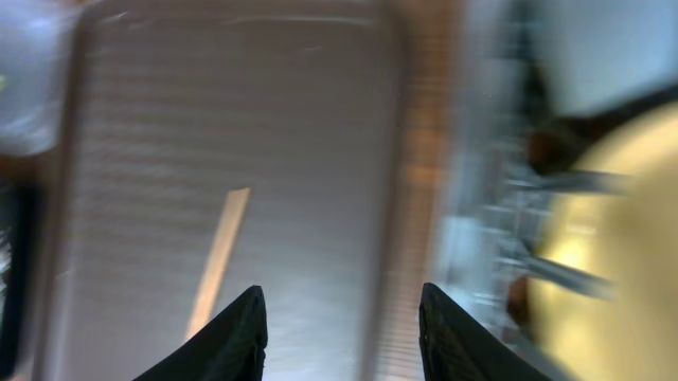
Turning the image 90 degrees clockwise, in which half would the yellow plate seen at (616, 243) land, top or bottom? bottom
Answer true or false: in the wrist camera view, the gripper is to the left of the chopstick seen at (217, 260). false
